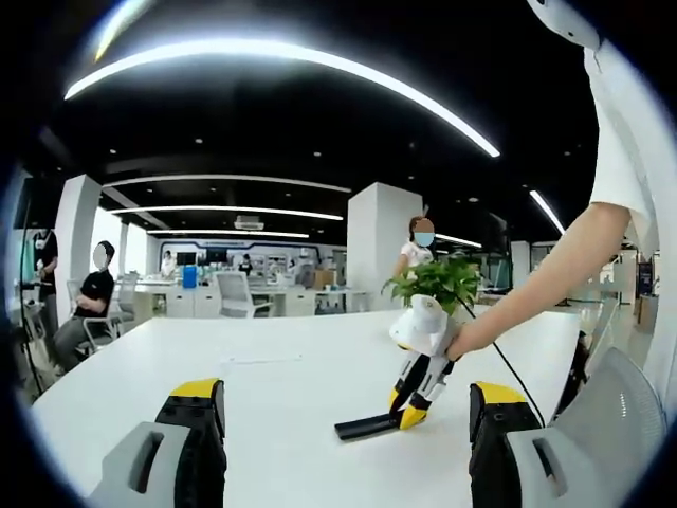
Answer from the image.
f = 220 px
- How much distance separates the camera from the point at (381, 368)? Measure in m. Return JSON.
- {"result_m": 0.53}
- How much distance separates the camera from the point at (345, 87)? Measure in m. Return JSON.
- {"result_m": 1.46}
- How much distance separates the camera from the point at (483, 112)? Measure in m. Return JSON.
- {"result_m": 1.45}
